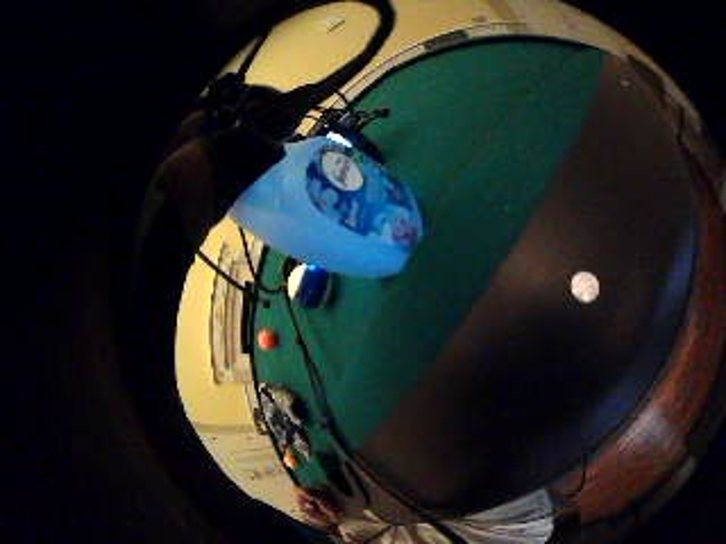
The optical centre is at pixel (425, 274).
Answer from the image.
A straight line from the spot at (361, 200) to the spot at (325, 236) would be 0.03 m long.
Comparing how far the spot at (325, 236) and the spot at (282, 343) are from the camera, the farther is the spot at (282, 343).
Relative to the camera, the spot at (432, 143) sits at a depth of 0.18 m.
Of the two, the spot at (361, 200) and the spot at (296, 193), the farther is the spot at (361, 200).
